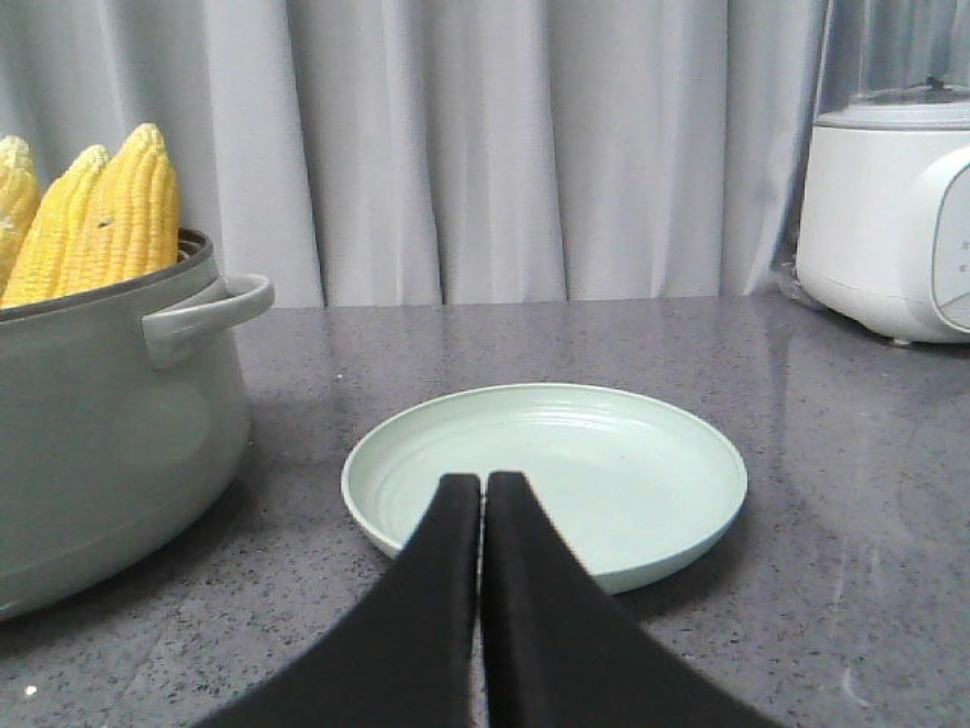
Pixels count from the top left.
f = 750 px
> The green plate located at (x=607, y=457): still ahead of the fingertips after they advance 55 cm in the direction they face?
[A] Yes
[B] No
[B]
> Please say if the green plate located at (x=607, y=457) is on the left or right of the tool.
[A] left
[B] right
[B]
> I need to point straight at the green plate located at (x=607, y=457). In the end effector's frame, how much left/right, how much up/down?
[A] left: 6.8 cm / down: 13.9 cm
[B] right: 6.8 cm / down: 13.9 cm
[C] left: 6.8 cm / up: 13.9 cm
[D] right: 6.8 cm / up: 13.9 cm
[B]
